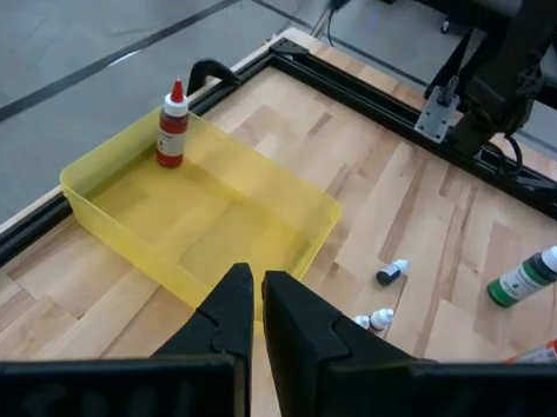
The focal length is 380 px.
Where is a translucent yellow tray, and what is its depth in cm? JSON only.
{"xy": [217, 212], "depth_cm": 47.2}
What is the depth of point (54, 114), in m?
1.745
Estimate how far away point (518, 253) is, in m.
0.536
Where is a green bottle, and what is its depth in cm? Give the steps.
Position in the image: (546, 265)
Endpoints: (532, 257), (547, 285)
Apparent size = sqrt((547 - 532)^2 + (285 - 257)^2) = 32 px
Physical size: about 3.5 cm
Depth = focal length * physical size / apparent size = 380 * 3.5 / 32 = 41.6 cm
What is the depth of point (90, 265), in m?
0.395
